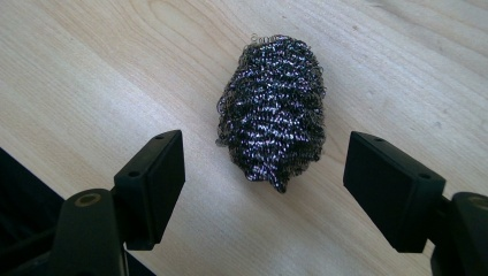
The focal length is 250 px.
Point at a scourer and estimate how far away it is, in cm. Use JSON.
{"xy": [272, 128], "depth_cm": 10.2}
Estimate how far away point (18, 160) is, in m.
0.168
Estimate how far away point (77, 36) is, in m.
0.158
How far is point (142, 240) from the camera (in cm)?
7.2
